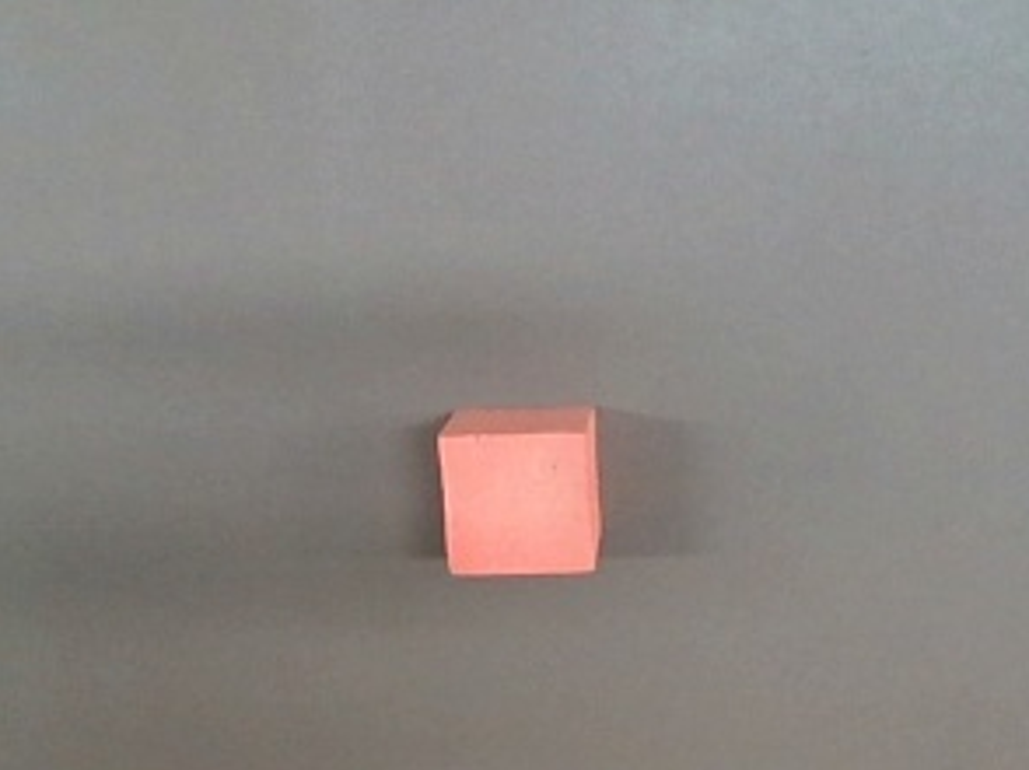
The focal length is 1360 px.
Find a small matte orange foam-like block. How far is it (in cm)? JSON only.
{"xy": [523, 512], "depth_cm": 55.7}
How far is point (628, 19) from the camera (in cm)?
55.9
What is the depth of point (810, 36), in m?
0.559
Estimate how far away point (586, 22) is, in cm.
56.0
